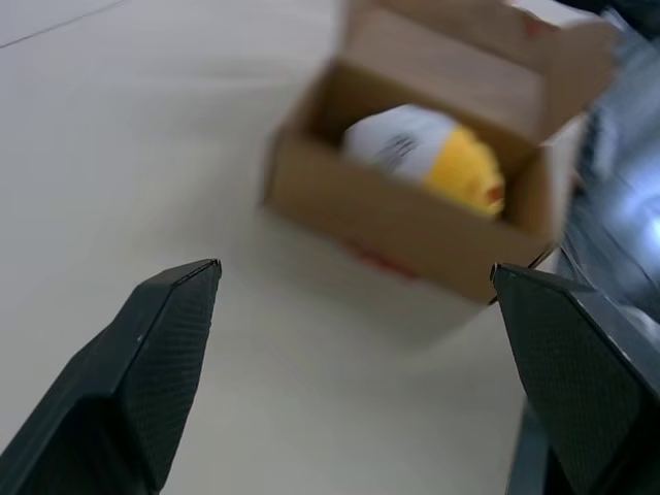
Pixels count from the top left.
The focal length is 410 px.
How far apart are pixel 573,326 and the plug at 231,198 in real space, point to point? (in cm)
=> The camera can't see the plug from here.
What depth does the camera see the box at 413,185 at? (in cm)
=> 19.8 centimetres
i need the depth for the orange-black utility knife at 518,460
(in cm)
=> I can't find the orange-black utility knife in this picture.
